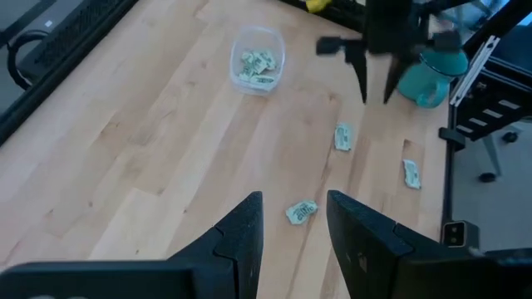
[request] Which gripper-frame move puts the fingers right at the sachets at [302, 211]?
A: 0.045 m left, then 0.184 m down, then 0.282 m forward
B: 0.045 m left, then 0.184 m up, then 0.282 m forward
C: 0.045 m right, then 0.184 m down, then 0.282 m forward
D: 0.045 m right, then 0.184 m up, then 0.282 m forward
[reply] C
